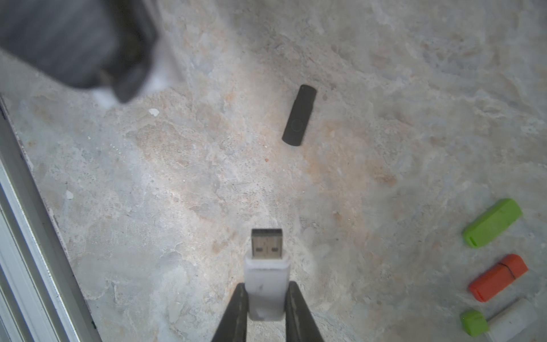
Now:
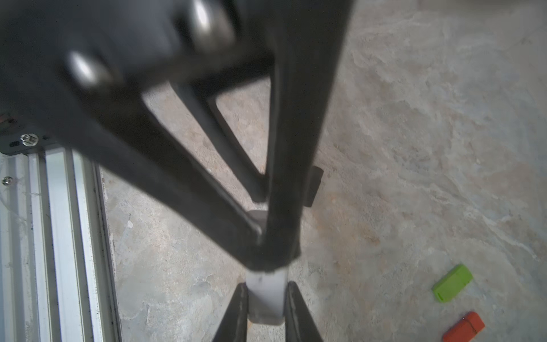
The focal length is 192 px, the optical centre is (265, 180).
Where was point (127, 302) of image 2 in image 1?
[89, 282]
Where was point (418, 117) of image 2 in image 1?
out of view
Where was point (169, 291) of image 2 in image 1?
[134, 266]
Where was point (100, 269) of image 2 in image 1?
[48, 250]
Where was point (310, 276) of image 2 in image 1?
[303, 233]
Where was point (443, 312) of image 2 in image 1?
[474, 257]
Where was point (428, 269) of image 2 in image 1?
[460, 208]
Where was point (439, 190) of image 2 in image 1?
[489, 99]
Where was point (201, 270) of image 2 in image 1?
[167, 238]
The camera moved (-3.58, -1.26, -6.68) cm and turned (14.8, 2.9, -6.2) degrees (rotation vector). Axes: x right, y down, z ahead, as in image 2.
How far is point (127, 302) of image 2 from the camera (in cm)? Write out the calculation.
Same point in image 1: (89, 282)
Lens distortion: small, but non-square pixels can throw off triangulation
Depth by eye ≈ 21.7 cm
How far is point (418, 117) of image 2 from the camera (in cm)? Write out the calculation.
Same point in image 1: out of view, so can't triangulate
Depth by eye ≈ 30.9 cm
